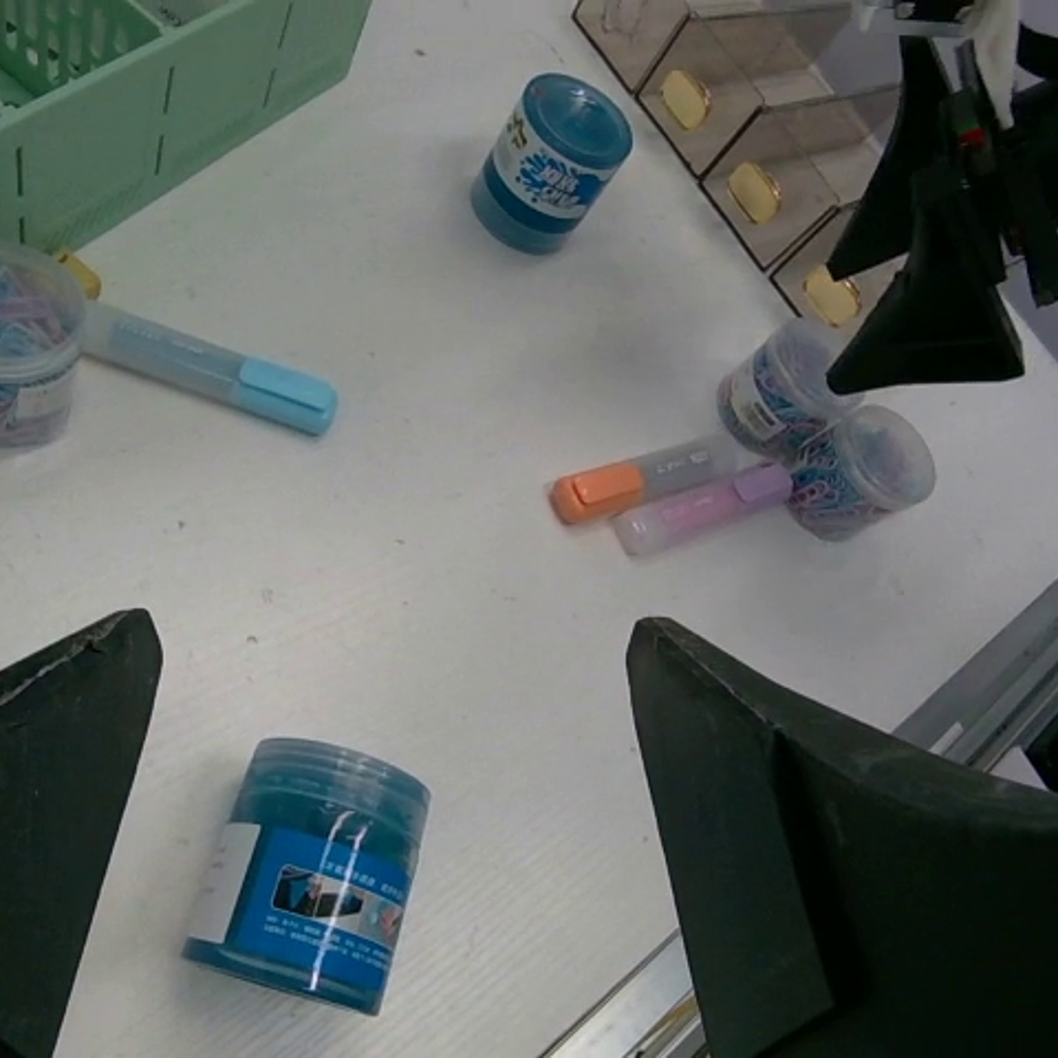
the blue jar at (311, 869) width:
2.4 inches
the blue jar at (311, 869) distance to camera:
10.1 inches
